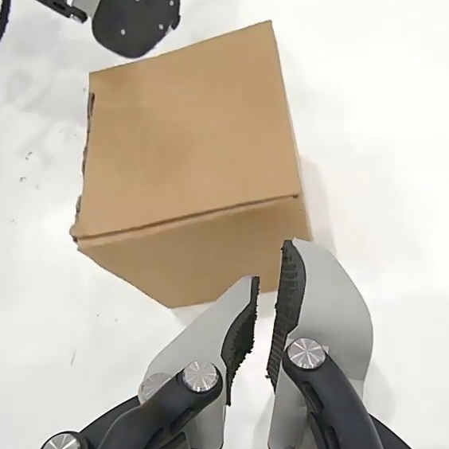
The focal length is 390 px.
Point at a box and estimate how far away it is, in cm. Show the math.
Position in the image: (191, 201)
Edges: (83, 190), (295, 151)
Size in pixels = sqrt((295 - 83)^2 + (190 - 151)^2) = 216 px
True size ≈ 7.9 cm
Distance from the camera = focal length * true size / size in pixels = 390 * 7.9 / 216 = 14.3 cm
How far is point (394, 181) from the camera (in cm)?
19.8
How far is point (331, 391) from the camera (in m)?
0.079
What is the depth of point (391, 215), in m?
0.191
